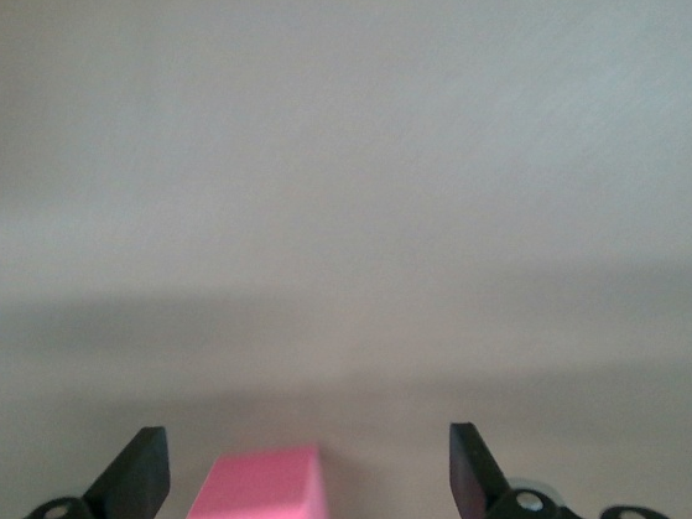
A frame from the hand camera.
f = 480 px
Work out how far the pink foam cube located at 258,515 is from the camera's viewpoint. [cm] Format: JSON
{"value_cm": 22.5}
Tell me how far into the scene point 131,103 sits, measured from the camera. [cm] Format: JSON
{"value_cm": 26.4}
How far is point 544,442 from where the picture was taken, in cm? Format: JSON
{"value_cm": 28.3}
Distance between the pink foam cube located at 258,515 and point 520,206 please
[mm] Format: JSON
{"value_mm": 208}
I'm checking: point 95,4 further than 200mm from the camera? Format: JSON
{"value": true}
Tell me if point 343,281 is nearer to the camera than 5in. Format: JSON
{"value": false}
